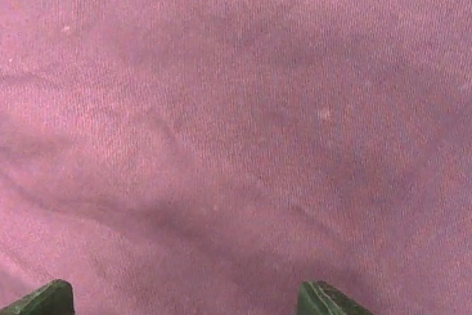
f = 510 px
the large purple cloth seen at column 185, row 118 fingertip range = 64 mm
